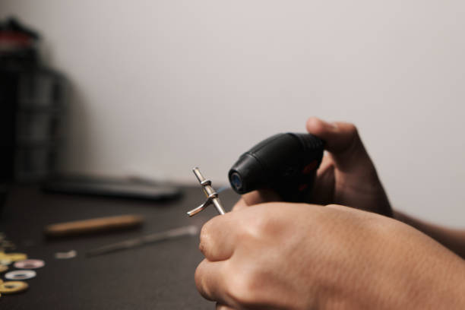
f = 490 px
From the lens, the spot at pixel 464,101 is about 694mm away.
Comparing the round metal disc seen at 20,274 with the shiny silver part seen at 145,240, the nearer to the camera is the round metal disc.
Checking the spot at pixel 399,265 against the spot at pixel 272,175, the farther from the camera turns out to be the spot at pixel 272,175.
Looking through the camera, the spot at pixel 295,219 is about 311mm away.
